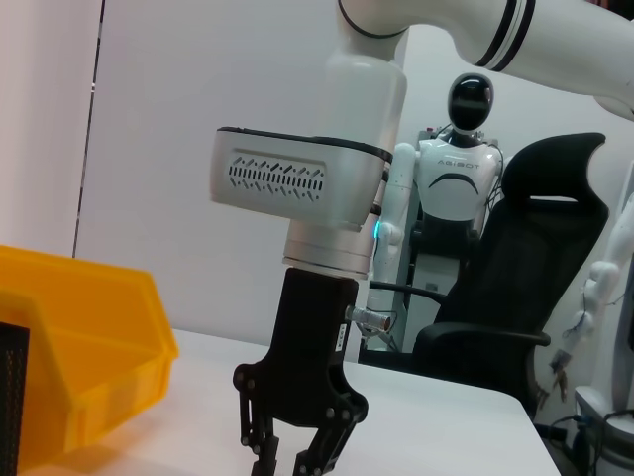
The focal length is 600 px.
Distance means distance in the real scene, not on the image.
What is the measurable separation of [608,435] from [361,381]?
1979mm

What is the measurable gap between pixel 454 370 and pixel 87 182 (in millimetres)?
977

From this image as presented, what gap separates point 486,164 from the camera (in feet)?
7.375

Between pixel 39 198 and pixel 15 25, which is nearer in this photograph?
pixel 15 25

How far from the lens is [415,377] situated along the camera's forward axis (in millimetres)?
740

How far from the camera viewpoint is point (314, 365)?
1.196 ft

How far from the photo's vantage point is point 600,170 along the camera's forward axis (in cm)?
248.2

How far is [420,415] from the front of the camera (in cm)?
61.4

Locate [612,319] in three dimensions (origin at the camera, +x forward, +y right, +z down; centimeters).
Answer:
(251.1, 124.5, 32.6)

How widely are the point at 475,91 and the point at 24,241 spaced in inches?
67.87

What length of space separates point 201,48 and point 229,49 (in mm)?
36

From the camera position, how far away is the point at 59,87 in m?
0.738

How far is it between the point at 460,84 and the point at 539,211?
1.850 feet

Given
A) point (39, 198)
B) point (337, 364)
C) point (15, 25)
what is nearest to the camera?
point (337, 364)

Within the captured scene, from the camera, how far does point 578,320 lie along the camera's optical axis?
2.275 meters

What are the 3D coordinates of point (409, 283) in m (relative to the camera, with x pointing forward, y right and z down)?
(2.584, 0.425, 0.181)

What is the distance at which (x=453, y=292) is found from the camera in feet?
6.377

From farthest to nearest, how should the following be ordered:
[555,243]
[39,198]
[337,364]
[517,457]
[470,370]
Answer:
[555,243] → [470,370] → [39,198] → [517,457] → [337,364]

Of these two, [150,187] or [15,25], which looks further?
[150,187]

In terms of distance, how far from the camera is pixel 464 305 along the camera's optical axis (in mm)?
1874

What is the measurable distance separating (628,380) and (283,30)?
7.404ft

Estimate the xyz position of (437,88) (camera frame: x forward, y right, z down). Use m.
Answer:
(2.491, 0.521, -0.625)

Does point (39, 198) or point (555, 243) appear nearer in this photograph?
point (39, 198)
